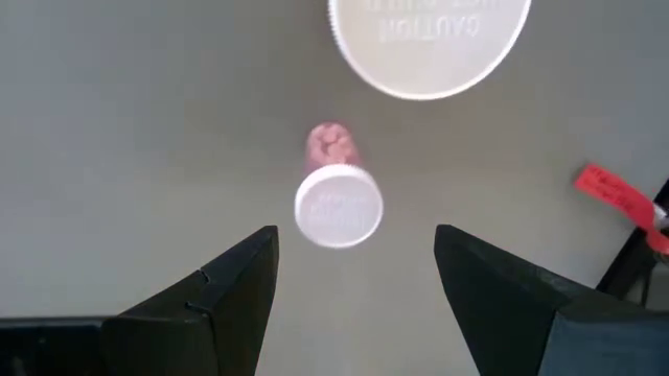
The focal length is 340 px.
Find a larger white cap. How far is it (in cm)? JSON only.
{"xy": [429, 37], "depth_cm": 7.8}
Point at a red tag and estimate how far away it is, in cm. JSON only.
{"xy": [617, 193], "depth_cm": 16.8}
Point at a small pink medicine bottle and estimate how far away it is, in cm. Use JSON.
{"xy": [337, 202], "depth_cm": 10.3}
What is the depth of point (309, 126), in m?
0.151
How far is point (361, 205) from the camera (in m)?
0.103
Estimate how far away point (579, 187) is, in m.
0.170
